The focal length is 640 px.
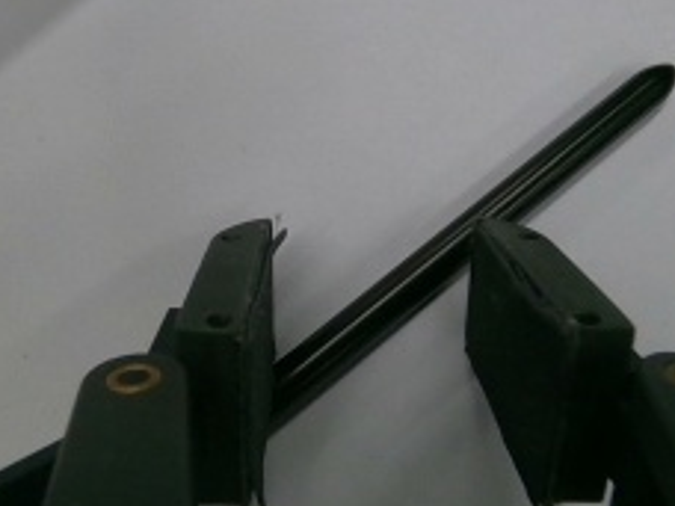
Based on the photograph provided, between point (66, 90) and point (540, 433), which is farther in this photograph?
point (66, 90)

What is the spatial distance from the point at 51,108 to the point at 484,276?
0.087m

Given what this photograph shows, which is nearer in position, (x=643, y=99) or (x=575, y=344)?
(x=575, y=344)

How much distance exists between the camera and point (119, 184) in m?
0.116

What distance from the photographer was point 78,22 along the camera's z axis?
4.96 inches

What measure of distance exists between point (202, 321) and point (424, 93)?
2.89 inches

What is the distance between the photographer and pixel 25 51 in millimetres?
124

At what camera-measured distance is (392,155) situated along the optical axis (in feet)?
0.391

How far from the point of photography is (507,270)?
82mm

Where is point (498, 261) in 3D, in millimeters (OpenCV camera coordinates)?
(21, 1, 85)

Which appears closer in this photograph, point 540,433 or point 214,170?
point 540,433

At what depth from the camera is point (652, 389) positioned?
6.2cm

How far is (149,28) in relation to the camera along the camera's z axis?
12.6cm

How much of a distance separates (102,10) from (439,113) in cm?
7.1

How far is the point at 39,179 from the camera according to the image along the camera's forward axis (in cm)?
11.6

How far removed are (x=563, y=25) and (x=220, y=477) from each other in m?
0.108

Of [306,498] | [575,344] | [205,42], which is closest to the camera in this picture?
[575,344]

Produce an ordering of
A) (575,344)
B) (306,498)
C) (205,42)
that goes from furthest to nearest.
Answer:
(205,42) → (306,498) → (575,344)

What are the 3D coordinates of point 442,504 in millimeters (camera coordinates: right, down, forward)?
(16, 39, 102)

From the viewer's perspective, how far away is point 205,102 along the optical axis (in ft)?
0.398

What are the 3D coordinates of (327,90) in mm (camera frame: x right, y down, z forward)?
(-2, -31, 123)

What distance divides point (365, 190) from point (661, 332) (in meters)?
0.056
